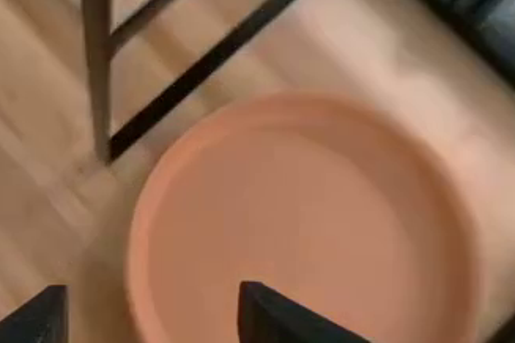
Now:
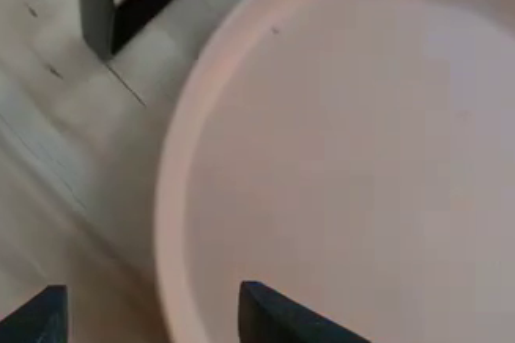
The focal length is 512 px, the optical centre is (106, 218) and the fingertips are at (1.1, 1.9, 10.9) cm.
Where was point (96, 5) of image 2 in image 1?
[100, 136]
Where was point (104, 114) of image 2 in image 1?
[105, 194]
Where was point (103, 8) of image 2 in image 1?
[103, 138]
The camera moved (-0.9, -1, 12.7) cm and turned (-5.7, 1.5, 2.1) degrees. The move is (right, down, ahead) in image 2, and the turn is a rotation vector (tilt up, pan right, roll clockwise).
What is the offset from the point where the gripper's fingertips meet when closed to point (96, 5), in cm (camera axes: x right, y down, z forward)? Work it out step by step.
In image 1: (100, 136)
Lens distortion: small
With the camera's turn undone = (100, 136) rotated by (5.7, -1.5, -2.1) degrees = (82, 83)
Shift in y = 83 − 5 = 78 px
Pixels from centre = 83 − 218 = -135 px
Depth = (focal length × move down − pixels from centre × move ahead) ÷ shift = (512 × (-1) − (-135) × 12.7) ÷ 78 = (-512 − (-1714.5)) ÷ 78 = 1202.5 ÷ 78 = 15.4 cm
Right of the camera = (x − centre x) × depth ÷ focal length = (96 − 106) × 15.4 ÷ 512 = -0.3 cm
Down from the camera = (y − centre y) × depth ÷ focal length = (5 − 218) × 15.4 ÷ 512 = -6.4 cm
From the fingertips = (right, down, depth) − fingertips = (-0.3, -6.4, 15.4) − (1.1, 1.9, 10.9) = (-1.4, -8.3, 4.5) cm
Between the fingers? no
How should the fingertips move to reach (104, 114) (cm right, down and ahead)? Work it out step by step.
In image 1: (105, 194)
Lens distortion: small
With the camera's turn undone = (105, 194) rotated by (5.7, -1.5, -2.1) degrees = (90, 143)
Shift in y = 143 − 114 = 29 px
Pixels from centre = 143 − 218 = -75 px
Depth = (focal length × move down − pixels from centre × move ahead) ÷ shift = (512 × (-1) − (-75) × 12.7) ÷ 29 = (-512 − (-952.5)) ÷ 29 = 440.5 ÷ 29 = 15.2 cm
Right of the camera = (x − centre x) × depth ÷ focal length = (104 − 106) × 15.2 ÷ 512 = -0.1 cm
Down from the camera = (y − centre y) × depth ÷ focal length = (114 − 218) × 15.2 ÷ 512 = -3.1 cm
From the fingertips = (right, down, depth) − fingertips = (-0.1, -3.1, 15.2) − (1.1, 1.9, 10.9) = (-1.2, -5.0, 4.3) cm
Between the fingers? no
